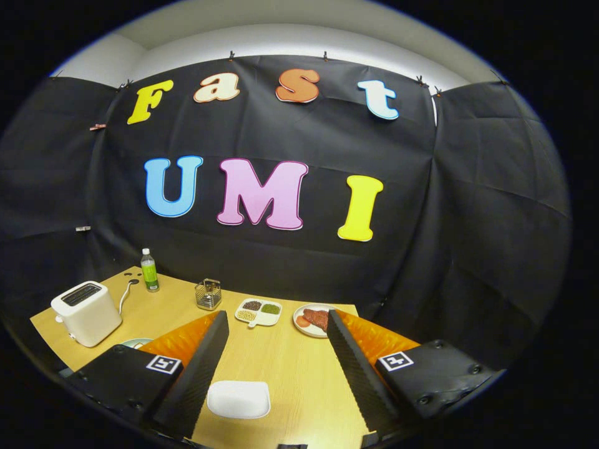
(1) How far back from the lens is the green-labelled bottle near [149, 270]?
Solution: About 64.2 centimetres
(2) Depth reading at the round plate near [307, 319]?
Solution: About 63.6 centimetres
(3) From where this photo was taken, how far away is the surface at [211, 98]?
Solution: About 70.6 centimetres
